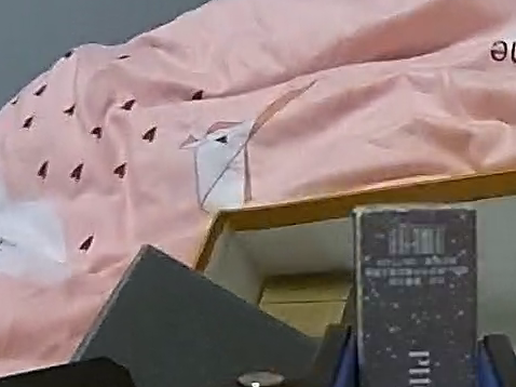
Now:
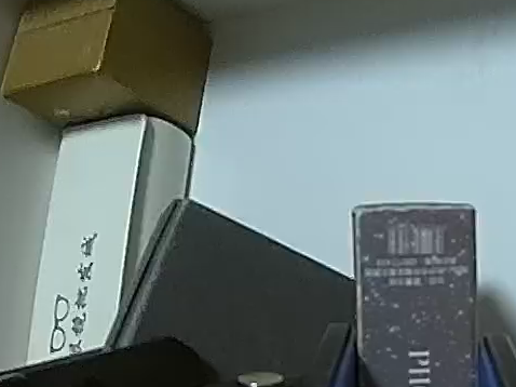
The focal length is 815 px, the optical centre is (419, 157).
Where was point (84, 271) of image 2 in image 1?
out of view
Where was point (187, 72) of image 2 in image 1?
hidden
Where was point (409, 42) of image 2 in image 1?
out of view
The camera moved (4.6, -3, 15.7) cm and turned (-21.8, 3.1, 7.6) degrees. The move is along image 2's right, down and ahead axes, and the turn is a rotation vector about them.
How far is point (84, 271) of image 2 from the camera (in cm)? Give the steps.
Same point in image 1: out of view, so can't triangulate
Depth by eye ≈ 27.8 cm
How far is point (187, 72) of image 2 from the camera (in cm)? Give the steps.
Same point in image 1: hidden, so can't triangulate
Depth by eye ≈ 30.9 cm
